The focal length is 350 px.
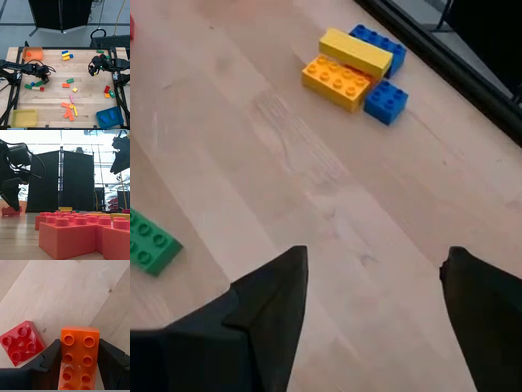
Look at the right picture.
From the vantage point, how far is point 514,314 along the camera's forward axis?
0.067 meters

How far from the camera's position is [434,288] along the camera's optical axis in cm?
28.4

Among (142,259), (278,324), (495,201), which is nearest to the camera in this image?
(278,324)

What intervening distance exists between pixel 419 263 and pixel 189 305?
0.613 feet

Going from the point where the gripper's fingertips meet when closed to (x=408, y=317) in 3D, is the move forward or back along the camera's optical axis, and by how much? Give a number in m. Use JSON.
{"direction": "forward", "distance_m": 0.165}

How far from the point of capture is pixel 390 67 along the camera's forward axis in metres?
0.373

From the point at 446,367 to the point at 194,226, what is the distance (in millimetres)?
231

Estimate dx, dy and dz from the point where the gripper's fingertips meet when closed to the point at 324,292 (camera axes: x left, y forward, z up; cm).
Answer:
(1.7, 17.3, -5.7)

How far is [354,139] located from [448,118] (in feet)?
0.339

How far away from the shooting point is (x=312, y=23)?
42.1 cm

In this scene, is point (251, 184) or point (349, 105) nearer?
point (251, 184)

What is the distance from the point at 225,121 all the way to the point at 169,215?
107 millimetres

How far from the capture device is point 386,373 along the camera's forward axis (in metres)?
0.256

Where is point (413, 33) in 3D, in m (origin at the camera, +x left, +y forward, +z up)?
(-0.099, 0.393, 0.183)

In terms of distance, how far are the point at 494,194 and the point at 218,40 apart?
33.8 centimetres

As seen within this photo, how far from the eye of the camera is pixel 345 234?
304mm

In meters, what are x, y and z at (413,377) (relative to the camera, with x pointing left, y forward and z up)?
(-0.065, 0.255, -0.134)

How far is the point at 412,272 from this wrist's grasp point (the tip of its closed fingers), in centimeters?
19.5

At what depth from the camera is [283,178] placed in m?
0.327

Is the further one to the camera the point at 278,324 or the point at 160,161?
the point at 160,161

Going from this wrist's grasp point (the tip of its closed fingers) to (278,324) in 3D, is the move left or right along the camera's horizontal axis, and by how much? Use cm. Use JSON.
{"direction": "left", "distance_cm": 2.6}

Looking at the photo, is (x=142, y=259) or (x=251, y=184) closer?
(x=142, y=259)

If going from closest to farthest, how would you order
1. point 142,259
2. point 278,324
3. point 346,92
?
point 278,324, point 142,259, point 346,92

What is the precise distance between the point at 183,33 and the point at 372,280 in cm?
34.4

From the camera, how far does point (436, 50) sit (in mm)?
383

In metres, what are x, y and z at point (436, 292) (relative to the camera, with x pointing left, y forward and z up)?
(-0.090, 0.283, -0.079)

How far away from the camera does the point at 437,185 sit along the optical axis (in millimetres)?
327
